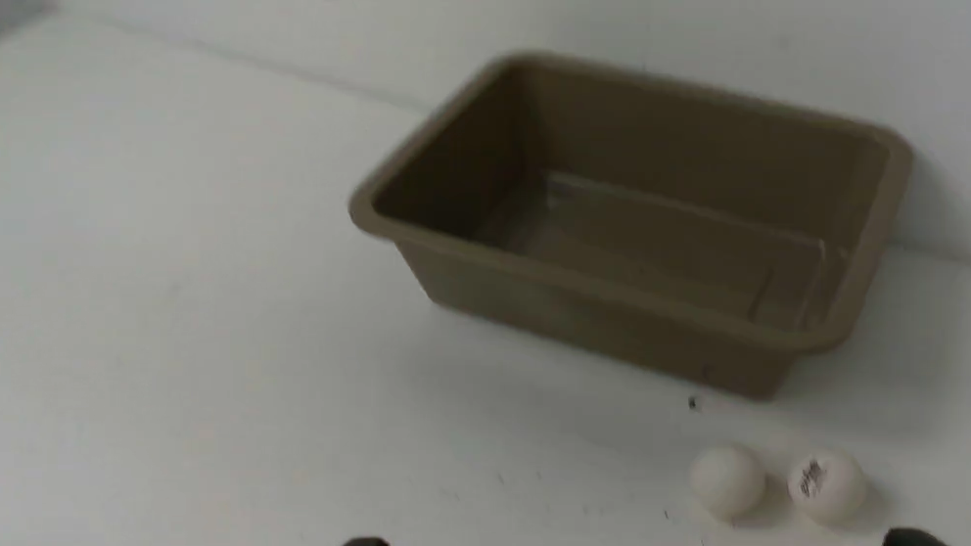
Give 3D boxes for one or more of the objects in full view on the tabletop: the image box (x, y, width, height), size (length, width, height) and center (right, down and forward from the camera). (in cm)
1. white ball: [788, 449, 79, 74]; [4.0, 2.9, 4.0]; [18.0, 11.9, 44.7] cm
2. white ball: [690, 445, 76, 76]; [3.9, 3.0, 3.8]; [12.9, 11.7, 45.8] cm

